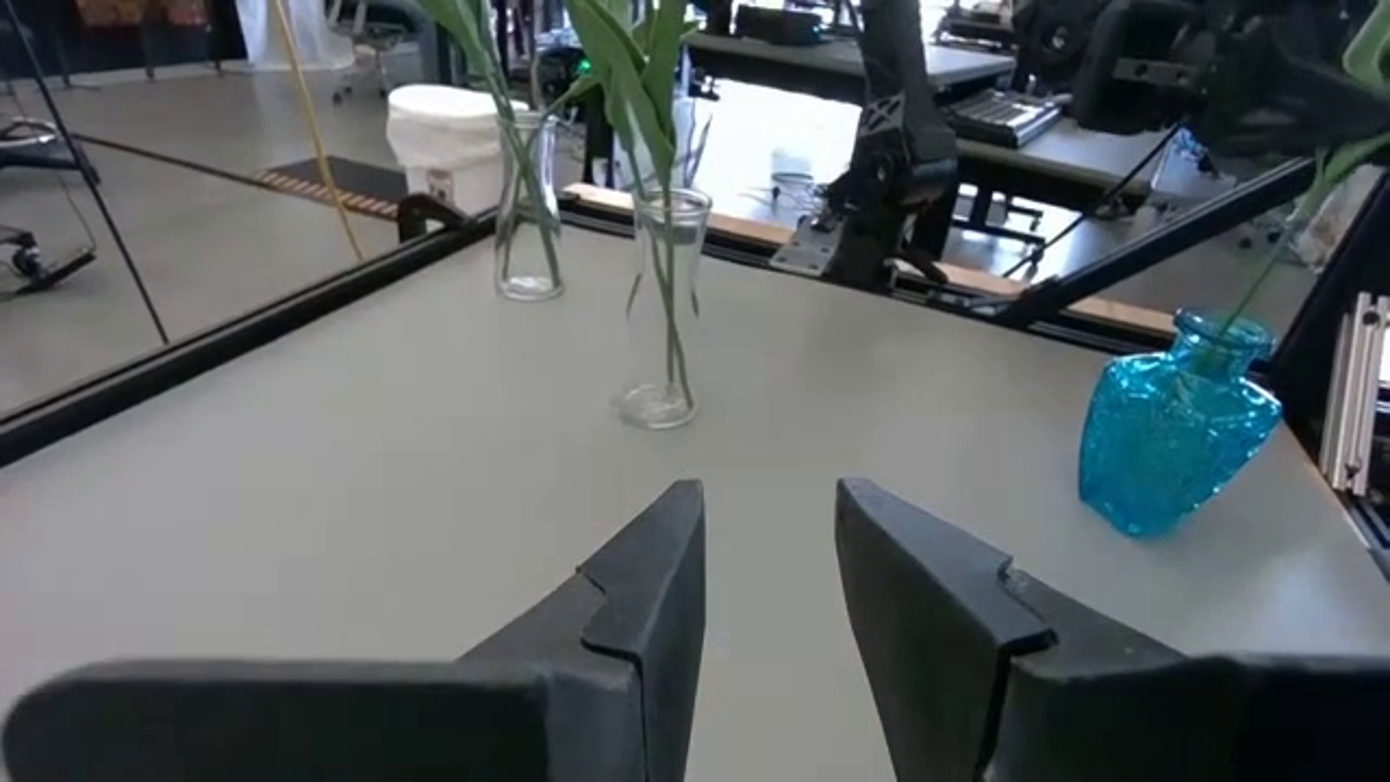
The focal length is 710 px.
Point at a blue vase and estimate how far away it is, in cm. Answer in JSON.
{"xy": [1180, 420], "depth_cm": 36.7}
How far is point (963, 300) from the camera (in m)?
0.638
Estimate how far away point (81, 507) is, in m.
0.344
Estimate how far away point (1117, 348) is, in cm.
60.7
